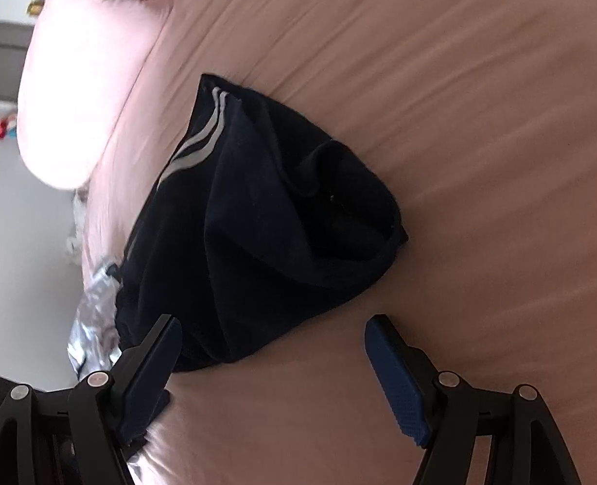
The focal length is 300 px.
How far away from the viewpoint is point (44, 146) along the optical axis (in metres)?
0.67

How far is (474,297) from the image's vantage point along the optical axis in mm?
94

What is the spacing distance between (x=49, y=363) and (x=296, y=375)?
2237mm

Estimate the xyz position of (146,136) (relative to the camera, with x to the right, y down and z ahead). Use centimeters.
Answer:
(-25.2, -17.8, 43.1)

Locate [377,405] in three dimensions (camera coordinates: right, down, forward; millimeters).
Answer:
(36, 72, 116)

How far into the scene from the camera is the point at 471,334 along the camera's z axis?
0.305ft

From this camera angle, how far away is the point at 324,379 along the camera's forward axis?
138 mm

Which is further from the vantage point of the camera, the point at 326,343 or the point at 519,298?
the point at 326,343

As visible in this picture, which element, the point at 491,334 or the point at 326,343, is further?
the point at 326,343

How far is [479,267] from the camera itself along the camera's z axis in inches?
3.71

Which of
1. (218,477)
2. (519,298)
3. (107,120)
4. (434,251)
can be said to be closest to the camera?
(519,298)

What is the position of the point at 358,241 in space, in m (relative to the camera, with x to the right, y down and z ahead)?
(0.023, 0.000, 0.114)

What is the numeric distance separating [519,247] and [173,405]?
0.33m

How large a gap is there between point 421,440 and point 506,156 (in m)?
0.10

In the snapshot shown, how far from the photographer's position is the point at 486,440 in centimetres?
7.8

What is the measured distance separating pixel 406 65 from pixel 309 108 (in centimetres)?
6.3

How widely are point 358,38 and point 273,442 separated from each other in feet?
0.81

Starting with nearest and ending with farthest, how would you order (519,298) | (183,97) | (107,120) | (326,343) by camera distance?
(519,298), (326,343), (183,97), (107,120)

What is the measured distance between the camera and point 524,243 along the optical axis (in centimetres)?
8.2

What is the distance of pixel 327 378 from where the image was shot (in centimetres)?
13.7

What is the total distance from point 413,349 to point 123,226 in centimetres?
51.9

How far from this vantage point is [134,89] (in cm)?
61.4
